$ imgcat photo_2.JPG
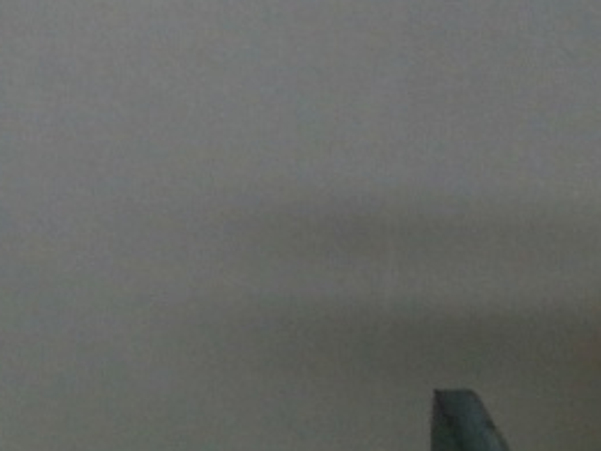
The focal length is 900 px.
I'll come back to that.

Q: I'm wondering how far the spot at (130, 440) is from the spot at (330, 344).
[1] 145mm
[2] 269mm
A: 1
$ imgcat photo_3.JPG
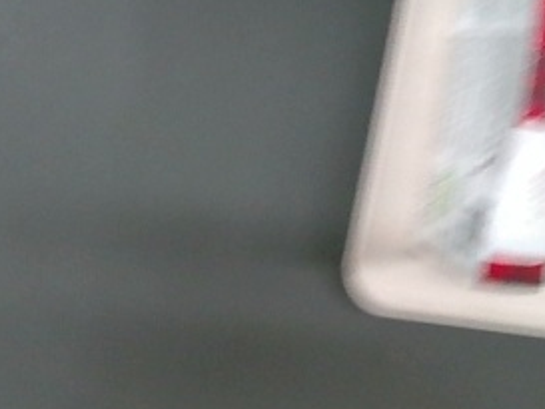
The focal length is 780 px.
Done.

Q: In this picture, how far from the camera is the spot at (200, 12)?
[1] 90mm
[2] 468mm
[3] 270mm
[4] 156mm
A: 2
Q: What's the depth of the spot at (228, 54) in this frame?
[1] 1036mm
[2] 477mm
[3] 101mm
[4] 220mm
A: 2
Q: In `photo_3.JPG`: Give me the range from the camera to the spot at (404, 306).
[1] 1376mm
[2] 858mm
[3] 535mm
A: 3
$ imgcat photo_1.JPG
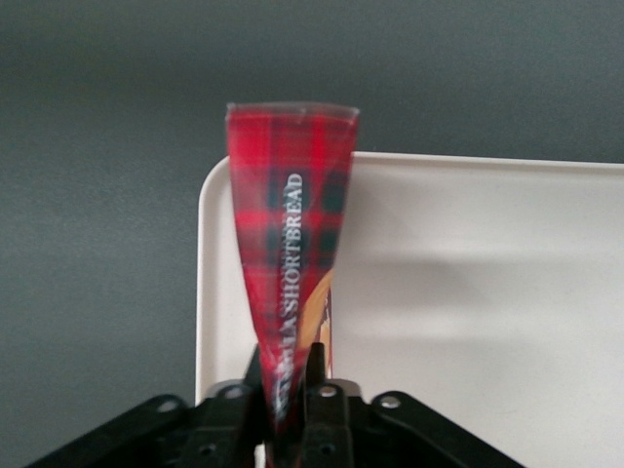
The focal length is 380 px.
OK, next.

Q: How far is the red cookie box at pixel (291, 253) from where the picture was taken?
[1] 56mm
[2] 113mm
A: 2
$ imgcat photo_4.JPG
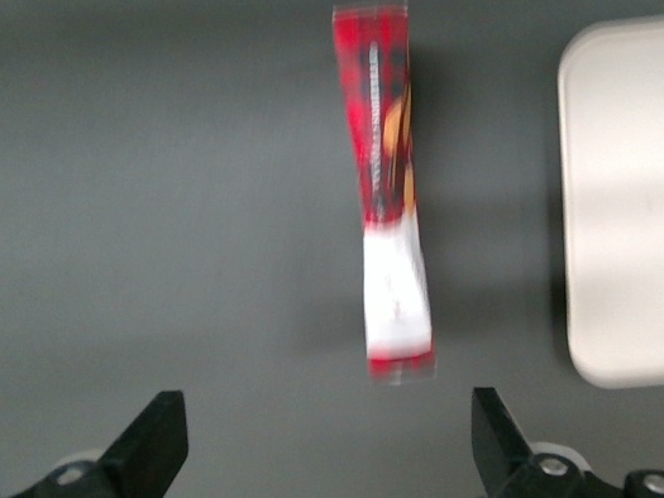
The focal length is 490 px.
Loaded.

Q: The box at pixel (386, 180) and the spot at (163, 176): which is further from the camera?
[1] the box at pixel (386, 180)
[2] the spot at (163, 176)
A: 2
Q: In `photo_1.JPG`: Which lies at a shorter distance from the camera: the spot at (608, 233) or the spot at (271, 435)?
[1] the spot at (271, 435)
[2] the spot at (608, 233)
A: 1
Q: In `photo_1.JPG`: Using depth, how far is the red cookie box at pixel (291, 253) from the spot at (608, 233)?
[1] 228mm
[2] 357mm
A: 1
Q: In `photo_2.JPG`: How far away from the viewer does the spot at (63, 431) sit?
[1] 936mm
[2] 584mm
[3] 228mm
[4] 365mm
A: 2
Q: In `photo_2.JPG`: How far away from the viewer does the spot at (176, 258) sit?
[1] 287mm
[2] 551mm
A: 2
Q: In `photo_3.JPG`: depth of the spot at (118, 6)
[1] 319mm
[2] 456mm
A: 2
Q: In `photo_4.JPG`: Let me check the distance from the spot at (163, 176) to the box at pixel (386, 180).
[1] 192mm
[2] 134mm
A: 1
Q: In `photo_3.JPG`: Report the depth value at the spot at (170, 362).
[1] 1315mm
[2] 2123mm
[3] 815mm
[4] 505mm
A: 4
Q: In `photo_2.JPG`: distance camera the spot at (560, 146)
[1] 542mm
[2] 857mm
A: 1
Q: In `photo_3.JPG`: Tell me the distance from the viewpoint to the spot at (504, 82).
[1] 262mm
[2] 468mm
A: 2
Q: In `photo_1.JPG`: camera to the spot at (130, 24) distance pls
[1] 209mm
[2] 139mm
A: 1
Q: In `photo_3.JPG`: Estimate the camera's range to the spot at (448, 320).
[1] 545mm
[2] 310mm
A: 1
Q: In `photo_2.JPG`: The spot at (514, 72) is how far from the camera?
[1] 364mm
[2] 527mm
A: 2
